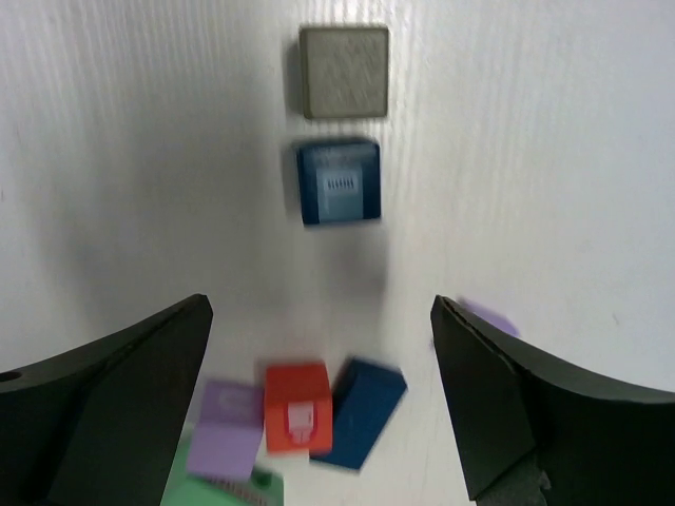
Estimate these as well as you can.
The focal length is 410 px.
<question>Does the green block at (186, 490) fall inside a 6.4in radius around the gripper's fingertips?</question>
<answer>yes</answer>
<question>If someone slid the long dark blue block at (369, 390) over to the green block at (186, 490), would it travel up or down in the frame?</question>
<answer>down</answer>
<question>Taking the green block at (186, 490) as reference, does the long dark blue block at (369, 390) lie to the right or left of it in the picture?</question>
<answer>right</answer>
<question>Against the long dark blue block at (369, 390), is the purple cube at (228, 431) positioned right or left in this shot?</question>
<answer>left</answer>
